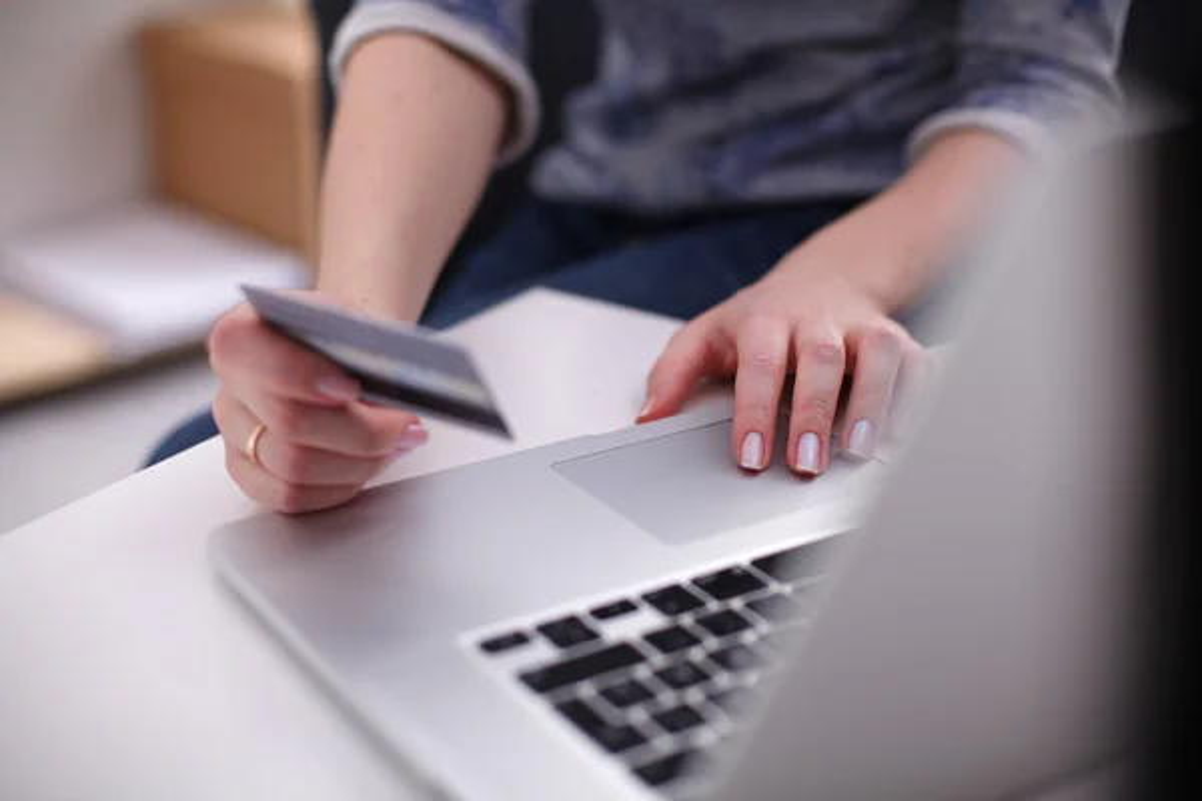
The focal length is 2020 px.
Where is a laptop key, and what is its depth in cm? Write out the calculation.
Location: (581, 667)
Endpoints: (525, 683), (640, 653)
Size in the image = √((640 − 525)² + (683 − 653)²) = 119 px
True size ≈ 3.1 cm
Depth = focal length × true size / size in the image = 2020 × 3.1 / 119 = 52.6 cm
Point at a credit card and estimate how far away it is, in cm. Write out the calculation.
Location: (387, 359)
Endpoints: (243, 289), (511, 433)
Size in the image = √((511 − 243)² + (433 − 289)²) = 304 px
True size ≈ 8.1 cm
Depth = focal length × true size / size in the image = 2020 × 8.1 / 304 = 53.8 cm
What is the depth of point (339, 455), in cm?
61.4
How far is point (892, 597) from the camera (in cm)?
44.2
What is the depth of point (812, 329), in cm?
68.8
